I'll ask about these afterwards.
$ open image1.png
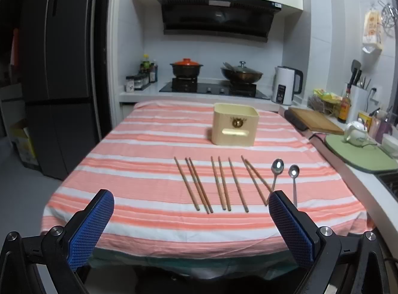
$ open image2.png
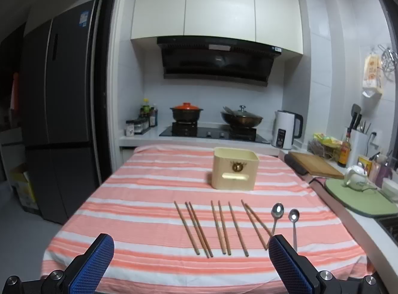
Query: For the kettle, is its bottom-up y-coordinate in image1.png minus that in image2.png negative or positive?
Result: positive
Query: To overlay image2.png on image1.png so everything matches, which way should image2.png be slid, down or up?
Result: up
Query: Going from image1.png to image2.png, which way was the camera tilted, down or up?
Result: up
